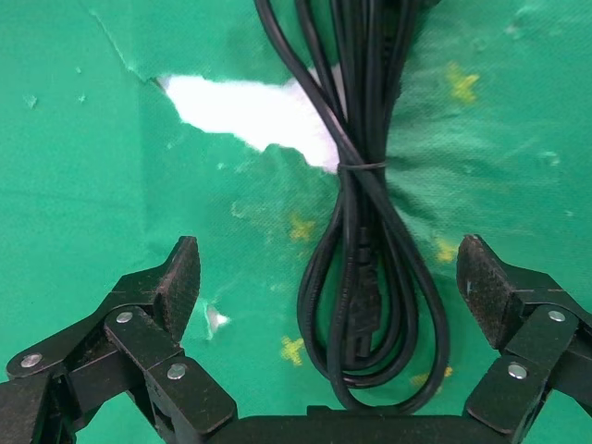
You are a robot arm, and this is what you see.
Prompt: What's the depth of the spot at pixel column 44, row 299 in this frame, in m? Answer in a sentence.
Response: The spot at pixel column 44, row 299 lies at roughly 0.190m from the camera.

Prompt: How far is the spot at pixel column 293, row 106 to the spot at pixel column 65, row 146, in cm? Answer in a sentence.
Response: The vector from the spot at pixel column 293, row 106 to the spot at pixel column 65, row 146 has a length of 10.0cm.

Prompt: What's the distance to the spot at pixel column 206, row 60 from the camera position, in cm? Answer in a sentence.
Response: In camera coordinates, the spot at pixel column 206, row 60 has a depth of 14.9cm.

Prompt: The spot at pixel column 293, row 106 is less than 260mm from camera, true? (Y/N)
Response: Y

